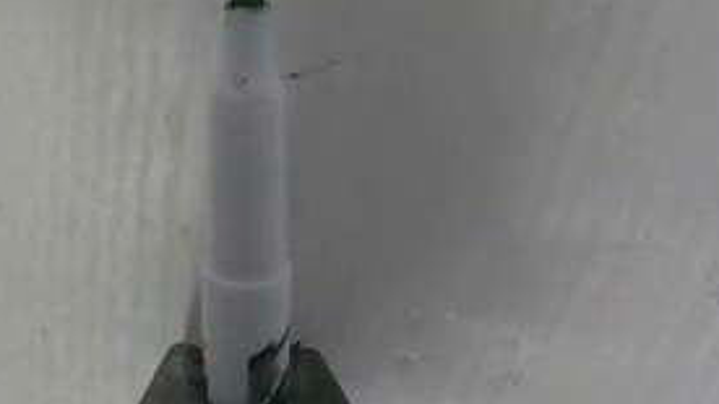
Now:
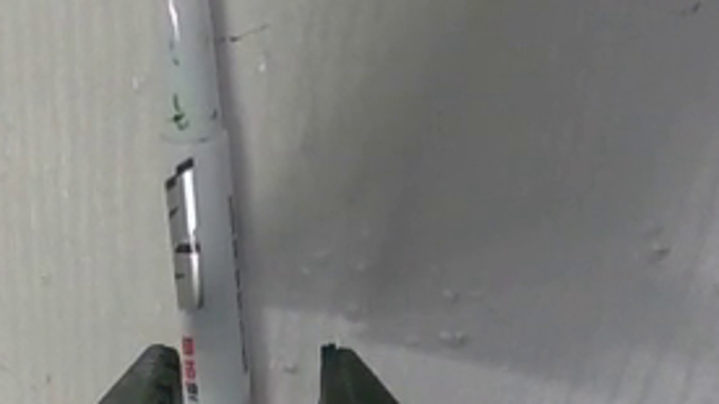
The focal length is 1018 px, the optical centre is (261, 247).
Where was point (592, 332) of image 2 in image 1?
[651, 371]
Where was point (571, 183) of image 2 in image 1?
[649, 228]
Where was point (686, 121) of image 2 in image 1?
out of view
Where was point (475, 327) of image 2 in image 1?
[531, 369]
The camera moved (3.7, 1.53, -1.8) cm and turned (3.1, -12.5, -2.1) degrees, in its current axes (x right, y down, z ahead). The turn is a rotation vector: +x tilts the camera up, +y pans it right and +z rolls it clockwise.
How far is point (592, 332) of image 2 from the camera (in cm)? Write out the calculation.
In image 1: (651, 371)
Lens distortion: small
Corrected for the turn = (651, 371) rotated by (-3.1, 12.5, 2.1) degrees = (932, 466)
Shift in x = 932 − 592 = 340 px
Pixels from centre = 932 − 261 = 671 px
Depth = (focal length × move right − pixels from centre × move ahead) ÷ shift = (1018 × 3.7 − 671 × (-1.8)) ÷ 340 = (3766.6 − (-1207.8)) ÷ 340 = 4974.4 ÷ 340 = 14.6 cm
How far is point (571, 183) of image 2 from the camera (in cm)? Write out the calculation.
In image 1: (649, 228)
Lens distortion: small
Corrected for the turn = (649, 228) rotated by (-3.1, 12.5, 2.1) degrees = (931, 305)
Shift in x = 931 − 571 = 360 px
Pixels from centre = 931 − 261 = 670 px
Depth = (focal length × move right − pixels from centre × move ahead) ÷ shift = (1018 × 3.7 − 670 × (-1.8)) ÷ 360 = (3766.6 − (-1206)) ÷ 360 = 4972.6 ÷ 360 = 13.8 cm
